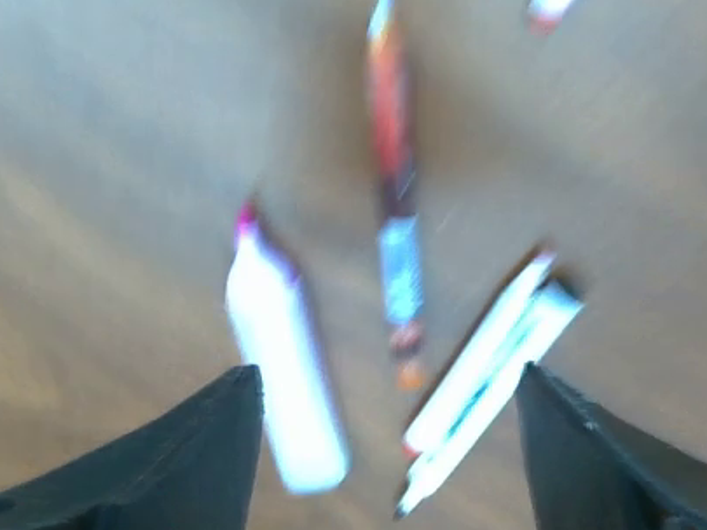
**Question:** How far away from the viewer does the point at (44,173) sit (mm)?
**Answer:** 216 mm.

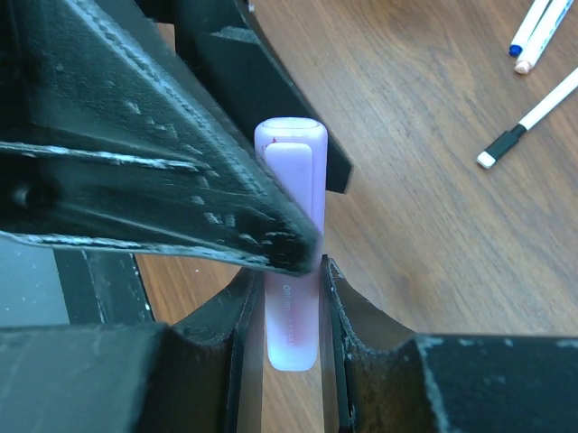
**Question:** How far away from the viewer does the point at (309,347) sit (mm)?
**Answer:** 155 mm.

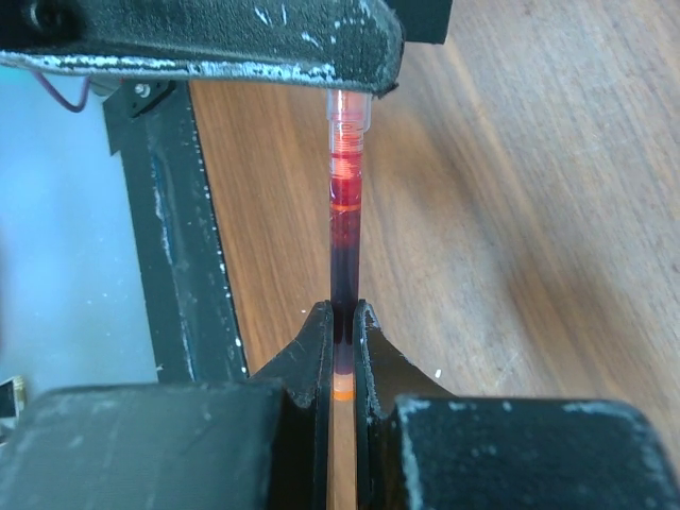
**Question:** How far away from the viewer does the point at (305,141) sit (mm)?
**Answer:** 323 mm.

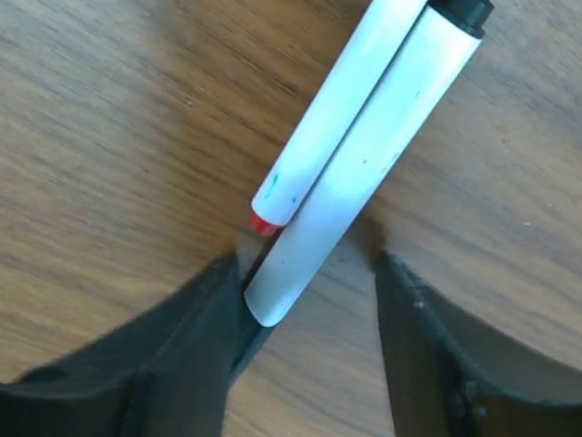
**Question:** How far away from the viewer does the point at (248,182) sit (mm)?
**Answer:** 137 mm.

